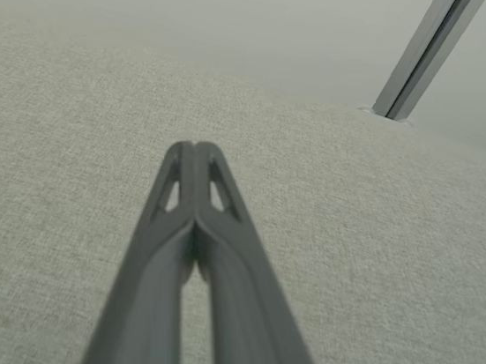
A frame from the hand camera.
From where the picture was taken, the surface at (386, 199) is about 324 mm away.
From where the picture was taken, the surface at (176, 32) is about 710 mm away.
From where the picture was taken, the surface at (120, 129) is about 295 mm away.
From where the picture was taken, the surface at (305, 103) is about 420 mm away.
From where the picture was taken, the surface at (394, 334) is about 235 mm away.
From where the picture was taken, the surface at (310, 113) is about 412 mm away.
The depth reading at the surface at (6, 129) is 262 mm.
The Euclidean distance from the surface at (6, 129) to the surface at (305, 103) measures 267 mm.
